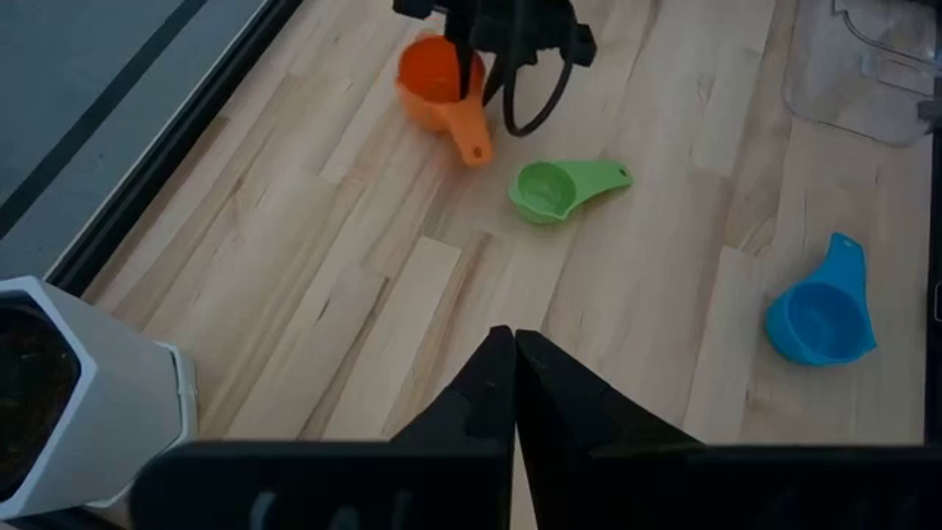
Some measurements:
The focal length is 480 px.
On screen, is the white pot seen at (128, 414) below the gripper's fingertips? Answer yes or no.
yes
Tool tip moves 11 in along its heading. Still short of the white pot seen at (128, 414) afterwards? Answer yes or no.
no
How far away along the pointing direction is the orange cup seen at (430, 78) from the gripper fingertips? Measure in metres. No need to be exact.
0.41 m
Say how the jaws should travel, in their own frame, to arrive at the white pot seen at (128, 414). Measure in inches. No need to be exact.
9 in left / 5 in down / 6 in forward
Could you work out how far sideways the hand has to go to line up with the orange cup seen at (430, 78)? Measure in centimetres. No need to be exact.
6 cm left
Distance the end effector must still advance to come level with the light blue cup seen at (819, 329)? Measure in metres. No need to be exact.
0.27 m
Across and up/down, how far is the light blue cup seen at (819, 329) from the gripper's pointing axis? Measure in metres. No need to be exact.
0.29 m right / 0.13 m down
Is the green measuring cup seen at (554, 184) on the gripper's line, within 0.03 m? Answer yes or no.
no
